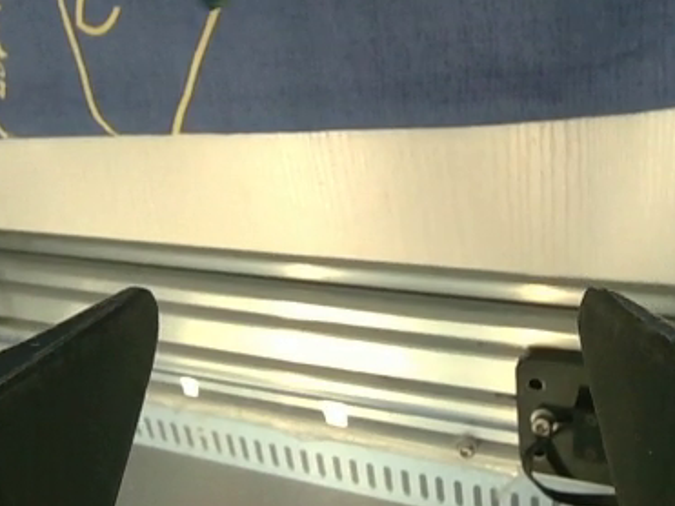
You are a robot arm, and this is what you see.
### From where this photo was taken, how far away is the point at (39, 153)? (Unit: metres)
Approx. 0.440 metres

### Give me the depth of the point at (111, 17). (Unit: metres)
Approx. 0.366 metres

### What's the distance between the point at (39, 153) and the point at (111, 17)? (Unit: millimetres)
Approx. 115 millimetres

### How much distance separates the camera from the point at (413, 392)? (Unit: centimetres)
Approx. 38.8 centimetres

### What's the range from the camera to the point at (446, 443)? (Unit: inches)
Approx. 15.4 inches

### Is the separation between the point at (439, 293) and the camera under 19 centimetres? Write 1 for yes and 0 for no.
0

